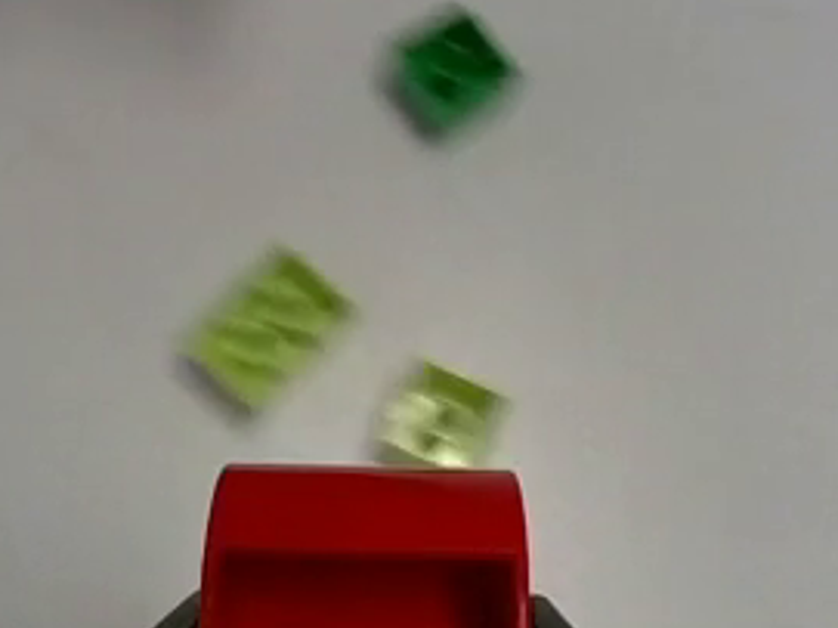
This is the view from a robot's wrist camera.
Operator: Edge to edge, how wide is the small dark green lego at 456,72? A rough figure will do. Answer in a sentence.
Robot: My estimate is 40 mm.
